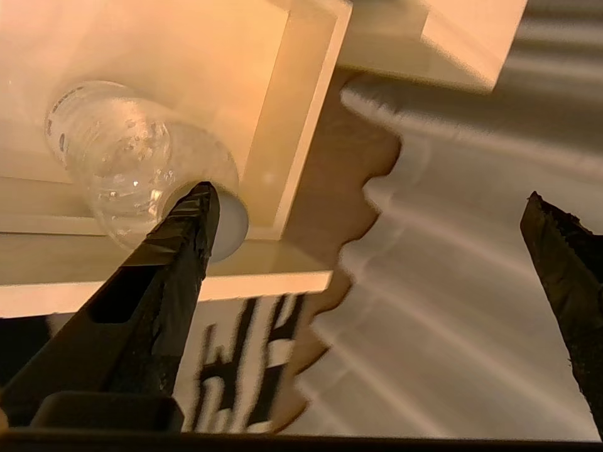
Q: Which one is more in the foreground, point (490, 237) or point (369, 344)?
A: Point (490, 237)
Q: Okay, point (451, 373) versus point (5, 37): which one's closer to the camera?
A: Point (5, 37)
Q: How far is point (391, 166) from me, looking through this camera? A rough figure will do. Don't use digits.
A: Ninety-six centimetres
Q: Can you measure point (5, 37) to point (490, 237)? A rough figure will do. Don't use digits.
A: Seventy-five centimetres
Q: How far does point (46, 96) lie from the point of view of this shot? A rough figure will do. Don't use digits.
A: Twenty-eight centimetres
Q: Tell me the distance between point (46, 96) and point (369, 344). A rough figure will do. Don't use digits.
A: Eighty centimetres
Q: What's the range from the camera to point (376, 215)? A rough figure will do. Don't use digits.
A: Ninety-nine centimetres
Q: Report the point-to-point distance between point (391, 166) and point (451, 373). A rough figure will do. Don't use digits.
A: Forty-eight centimetres
